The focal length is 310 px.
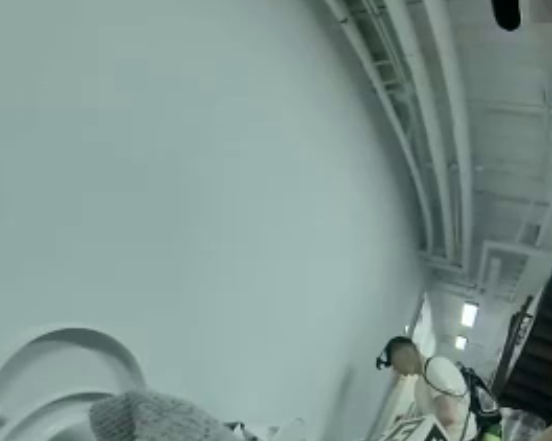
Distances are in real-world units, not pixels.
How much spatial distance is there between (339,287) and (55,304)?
153.5 centimetres

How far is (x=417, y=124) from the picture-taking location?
2.113 metres

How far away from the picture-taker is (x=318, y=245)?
157.7cm

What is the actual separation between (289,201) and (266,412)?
0.995 meters

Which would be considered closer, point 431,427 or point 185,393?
point 431,427

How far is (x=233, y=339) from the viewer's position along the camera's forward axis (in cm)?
110.5

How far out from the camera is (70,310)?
2.001ft

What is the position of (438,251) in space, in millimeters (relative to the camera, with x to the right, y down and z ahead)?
(1725, 257, 3411)

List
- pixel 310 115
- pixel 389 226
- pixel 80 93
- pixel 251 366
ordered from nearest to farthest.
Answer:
1. pixel 80 93
2. pixel 251 366
3. pixel 310 115
4. pixel 389 226

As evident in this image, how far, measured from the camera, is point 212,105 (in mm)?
979

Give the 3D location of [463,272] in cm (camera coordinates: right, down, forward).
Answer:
(210.8, 46.7, 350.1)

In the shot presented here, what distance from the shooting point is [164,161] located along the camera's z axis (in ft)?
2.750

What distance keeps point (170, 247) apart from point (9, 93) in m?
0.554

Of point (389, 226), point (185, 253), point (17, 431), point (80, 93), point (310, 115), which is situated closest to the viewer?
point (17, 431)

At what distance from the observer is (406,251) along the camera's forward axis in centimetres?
292.1

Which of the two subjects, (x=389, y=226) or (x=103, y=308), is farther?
(x=389, y=226)

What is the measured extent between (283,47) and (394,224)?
1656 millimetres

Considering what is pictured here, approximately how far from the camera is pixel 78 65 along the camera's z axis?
0.636 m

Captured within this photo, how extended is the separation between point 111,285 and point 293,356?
108.0 centimetres

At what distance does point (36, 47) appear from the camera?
0.555 meters

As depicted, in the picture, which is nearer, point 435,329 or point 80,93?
point 80,93

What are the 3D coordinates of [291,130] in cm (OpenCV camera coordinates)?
(6.7, -35.7, 132.9)

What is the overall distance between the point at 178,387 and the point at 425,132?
2.111 m
